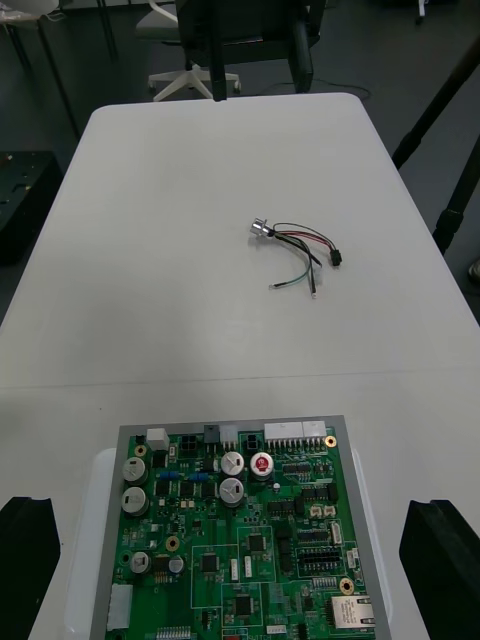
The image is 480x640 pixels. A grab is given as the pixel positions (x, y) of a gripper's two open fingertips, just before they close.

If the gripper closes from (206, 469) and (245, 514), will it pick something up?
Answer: Yes

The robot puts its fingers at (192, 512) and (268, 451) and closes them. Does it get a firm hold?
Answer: No

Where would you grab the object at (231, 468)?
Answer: [[226, 530], [236, 436]]

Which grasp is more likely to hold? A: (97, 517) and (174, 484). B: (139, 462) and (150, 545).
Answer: A

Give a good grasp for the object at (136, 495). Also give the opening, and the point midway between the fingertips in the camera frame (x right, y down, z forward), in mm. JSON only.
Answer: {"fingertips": [[95, 501], [180, 506]], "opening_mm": 65, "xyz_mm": [-74, 138, 296]}

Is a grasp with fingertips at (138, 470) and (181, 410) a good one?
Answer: No

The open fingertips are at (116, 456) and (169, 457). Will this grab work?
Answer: No

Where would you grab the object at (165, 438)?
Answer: [[138, 441], [181, 440]]

